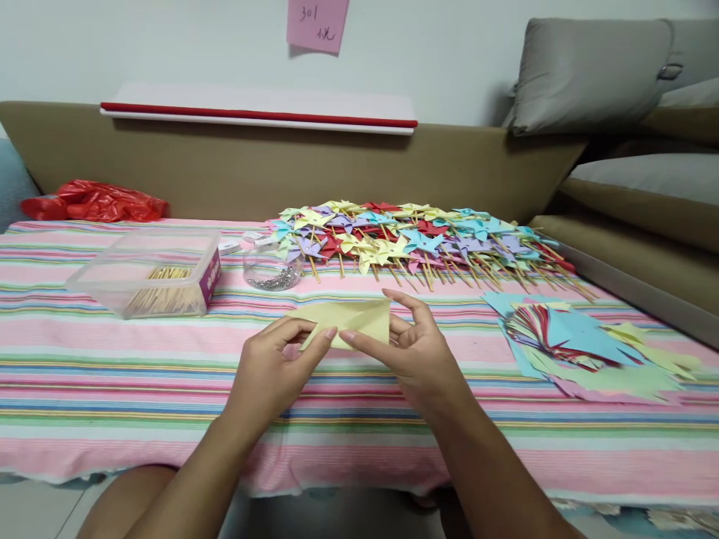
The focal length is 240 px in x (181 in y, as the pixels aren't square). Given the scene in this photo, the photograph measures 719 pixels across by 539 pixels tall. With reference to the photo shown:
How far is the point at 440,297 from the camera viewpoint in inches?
20.50

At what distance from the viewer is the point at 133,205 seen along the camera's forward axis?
57.4 centimetres

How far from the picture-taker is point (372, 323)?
0.822 ft

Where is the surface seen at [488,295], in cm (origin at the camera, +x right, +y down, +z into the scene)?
(25.1, 7.2, 55.2)

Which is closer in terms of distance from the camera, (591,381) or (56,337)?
(56,337)

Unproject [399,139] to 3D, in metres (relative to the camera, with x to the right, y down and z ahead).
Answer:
(0.093, -0.442, 0.654)

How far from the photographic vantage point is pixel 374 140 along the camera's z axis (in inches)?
25.88

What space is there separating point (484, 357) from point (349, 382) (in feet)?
0.693

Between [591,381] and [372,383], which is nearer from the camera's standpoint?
[372,383]

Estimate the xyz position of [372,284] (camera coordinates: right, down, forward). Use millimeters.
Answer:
(21, 43, 518)

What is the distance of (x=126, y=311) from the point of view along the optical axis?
321mm

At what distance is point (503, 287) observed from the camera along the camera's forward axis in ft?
1.940

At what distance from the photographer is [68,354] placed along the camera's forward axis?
0.249m

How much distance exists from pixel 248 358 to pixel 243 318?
19.6 centimetres

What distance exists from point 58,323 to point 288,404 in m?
0.410

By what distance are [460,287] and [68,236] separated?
0.965 m

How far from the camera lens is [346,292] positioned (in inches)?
19.06

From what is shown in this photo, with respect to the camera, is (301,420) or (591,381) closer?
(301,420)

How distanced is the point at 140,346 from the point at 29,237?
0.605m

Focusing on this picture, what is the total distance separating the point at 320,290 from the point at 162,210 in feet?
2.030

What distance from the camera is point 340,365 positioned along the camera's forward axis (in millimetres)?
342
